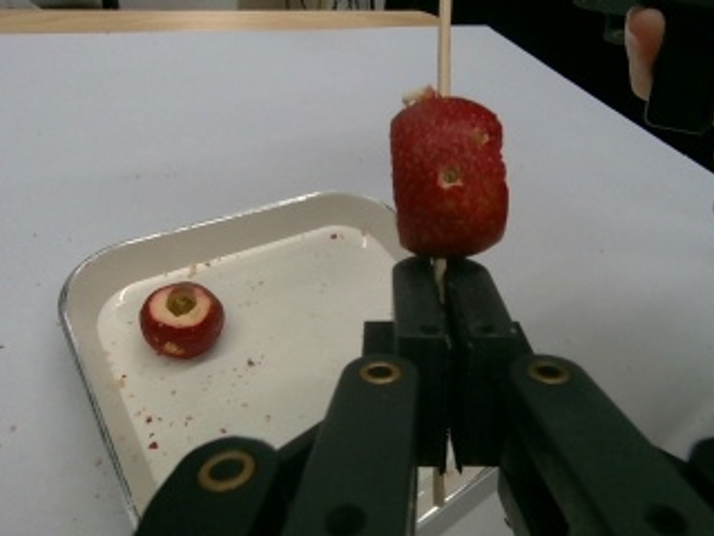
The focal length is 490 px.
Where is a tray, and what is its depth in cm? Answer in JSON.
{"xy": [295, 260], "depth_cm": 23.3}
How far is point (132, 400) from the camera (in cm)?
16.9
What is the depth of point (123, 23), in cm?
39.1
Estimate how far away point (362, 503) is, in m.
0.048
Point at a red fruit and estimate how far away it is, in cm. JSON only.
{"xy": [447, 132], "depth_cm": 7.4}
